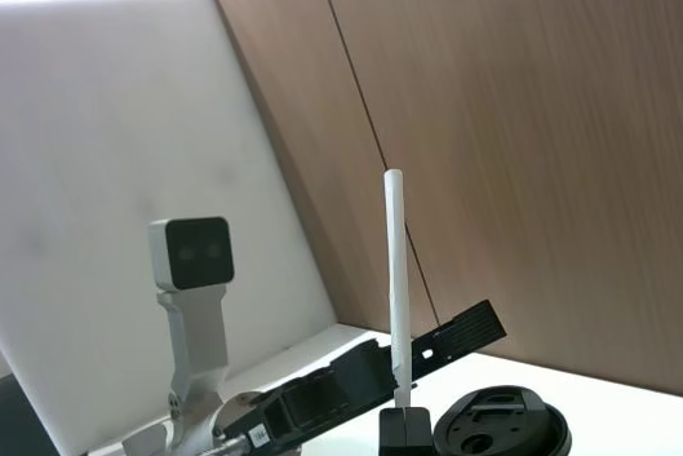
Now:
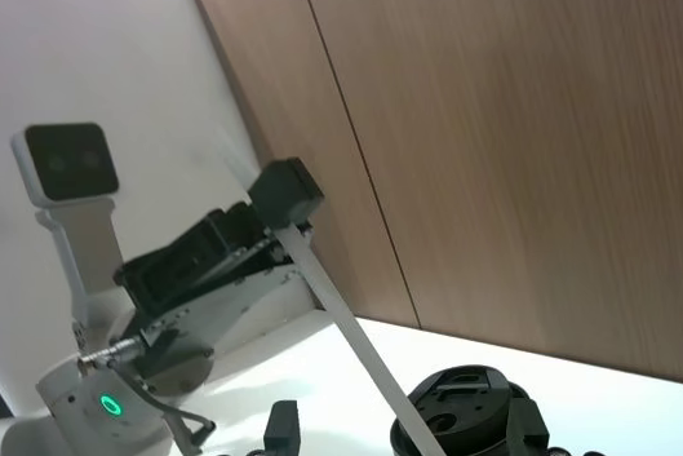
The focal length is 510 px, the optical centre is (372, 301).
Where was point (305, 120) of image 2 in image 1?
[329, 136]
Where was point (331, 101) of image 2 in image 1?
[355, 117]
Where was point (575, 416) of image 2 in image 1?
[608, 434]
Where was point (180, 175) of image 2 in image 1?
[205, 190]
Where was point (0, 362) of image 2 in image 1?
[32, 374]
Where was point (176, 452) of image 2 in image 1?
out of view
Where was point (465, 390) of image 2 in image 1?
[500, 411]
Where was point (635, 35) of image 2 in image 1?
[669, 52]
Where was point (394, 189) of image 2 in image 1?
[419, 203]
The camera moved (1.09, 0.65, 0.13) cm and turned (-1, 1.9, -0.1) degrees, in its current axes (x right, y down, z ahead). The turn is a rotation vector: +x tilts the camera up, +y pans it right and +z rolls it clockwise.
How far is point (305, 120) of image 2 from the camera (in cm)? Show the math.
In image 1: (329, 136)
Lens distortion: small
Corrected for the turn = (329, 136) rotated by (1, -1.9, 0.1) degrees = (312, 125)
Disparity in x = 312 − 305 = 7 px, too small to triangulate
Estimated depth ≈ 73.5 cm
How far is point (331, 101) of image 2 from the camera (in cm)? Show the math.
In image 1: (355, 117)
Lens distortion: small
Corrected for the turn = (355, 117) rotated by (1, -1.9, 0.1) degrees = (338, 107)
Disparity in x = 338 − 331 = 7 px, too small to triangulate
Estimated depth ≈ 65.8 cm
